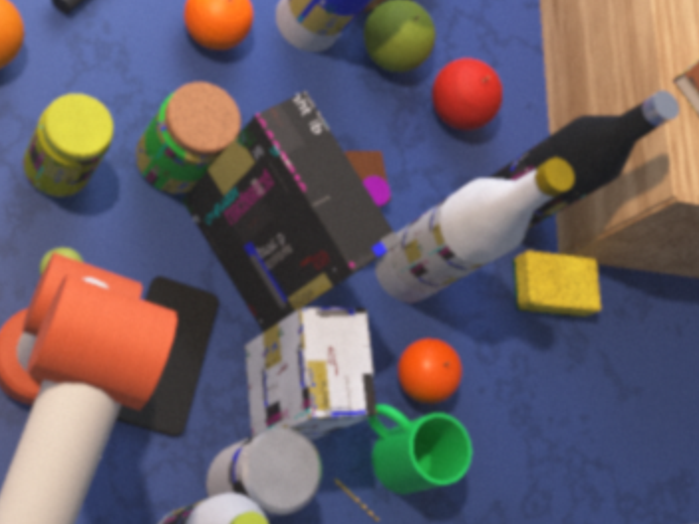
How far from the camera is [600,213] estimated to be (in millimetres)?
1257

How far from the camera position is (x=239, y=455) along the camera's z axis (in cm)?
100.9

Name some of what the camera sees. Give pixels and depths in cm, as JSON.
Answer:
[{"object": "jar", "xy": [68, 145], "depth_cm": 100.6}]

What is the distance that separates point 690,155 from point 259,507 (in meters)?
0.572

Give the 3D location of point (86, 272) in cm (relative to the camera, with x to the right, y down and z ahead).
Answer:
(-19.8, 0.8, 86.7)

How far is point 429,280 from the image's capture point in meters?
1.155

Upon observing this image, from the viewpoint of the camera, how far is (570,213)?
51.67 inches

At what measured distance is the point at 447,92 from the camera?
125.9cm

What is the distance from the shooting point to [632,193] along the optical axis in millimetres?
1206

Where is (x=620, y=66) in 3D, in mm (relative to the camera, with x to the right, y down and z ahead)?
(306, -221, 1251)

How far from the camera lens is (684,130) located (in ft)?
3.854

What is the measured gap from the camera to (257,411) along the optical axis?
1.102m
